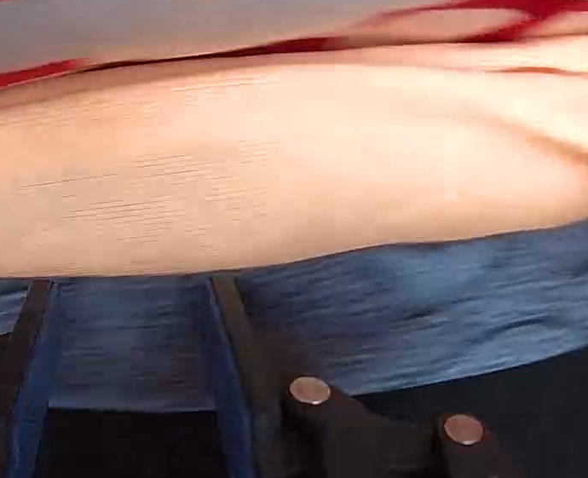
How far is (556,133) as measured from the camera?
130 millimetres

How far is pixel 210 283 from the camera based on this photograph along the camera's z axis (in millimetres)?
109

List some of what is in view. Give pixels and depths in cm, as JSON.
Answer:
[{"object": "cream cloth", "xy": [145, 170], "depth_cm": 11.0}, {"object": "waistband", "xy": [443, 298], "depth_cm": 12.3}]

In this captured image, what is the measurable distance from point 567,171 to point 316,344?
8.4 cm

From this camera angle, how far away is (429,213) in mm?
125

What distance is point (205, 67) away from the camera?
109 mm

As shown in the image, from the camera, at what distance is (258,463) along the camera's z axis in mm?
77

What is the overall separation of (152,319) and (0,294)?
36 mm

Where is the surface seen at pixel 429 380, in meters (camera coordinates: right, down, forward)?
(0.034, 0.034, 0.122)

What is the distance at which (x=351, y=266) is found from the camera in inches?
4.70

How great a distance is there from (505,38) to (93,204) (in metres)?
0.111

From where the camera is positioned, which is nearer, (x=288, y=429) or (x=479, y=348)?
(x=288, y=429)

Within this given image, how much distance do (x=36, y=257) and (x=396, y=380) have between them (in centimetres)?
8.8

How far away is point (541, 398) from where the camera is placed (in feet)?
0.409

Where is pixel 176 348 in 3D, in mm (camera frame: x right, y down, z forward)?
(-24, 24, 111)

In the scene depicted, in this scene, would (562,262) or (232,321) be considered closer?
(232,321)

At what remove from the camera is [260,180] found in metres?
0.115
